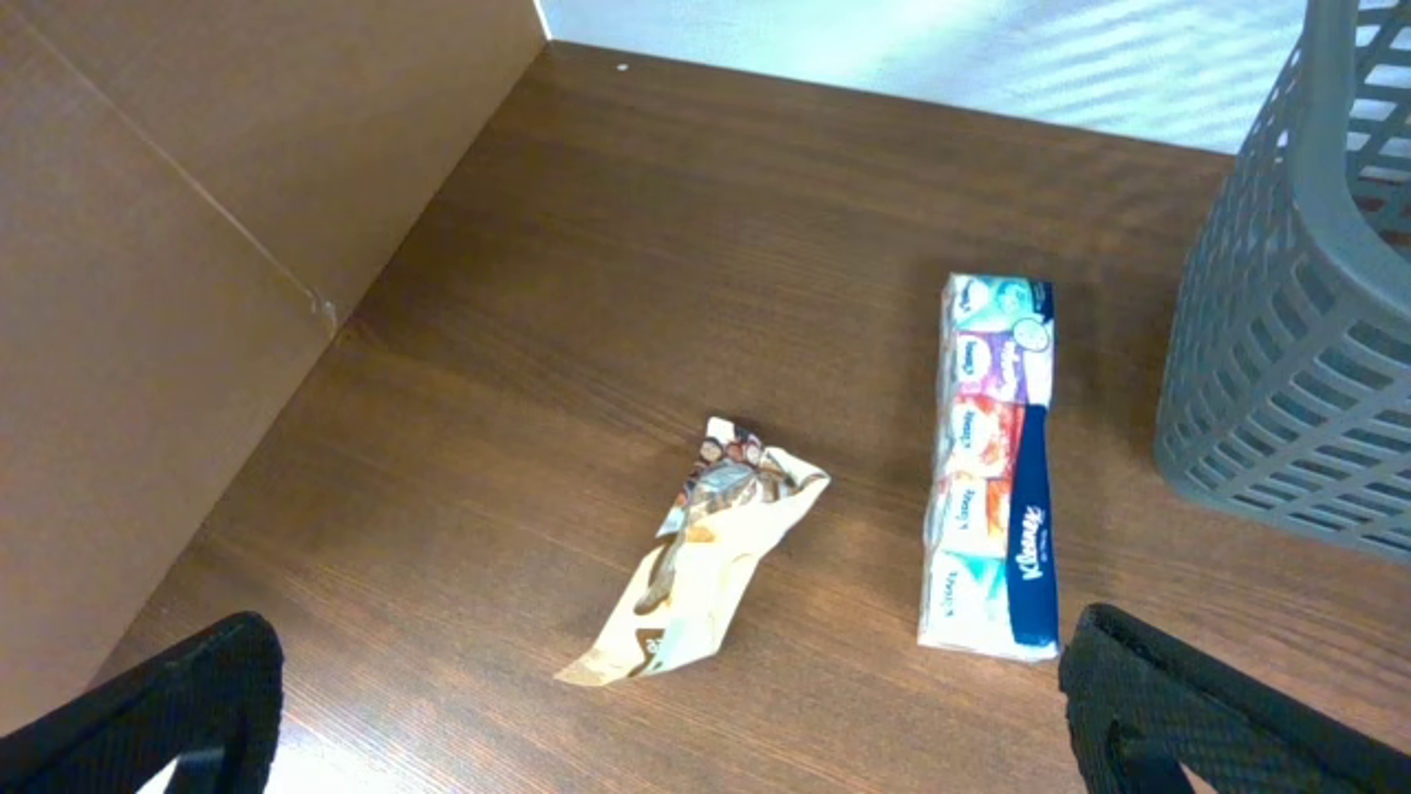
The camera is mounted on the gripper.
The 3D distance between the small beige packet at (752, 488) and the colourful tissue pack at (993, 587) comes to 16 centimetres.
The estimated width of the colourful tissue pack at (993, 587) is 7 centimetres.
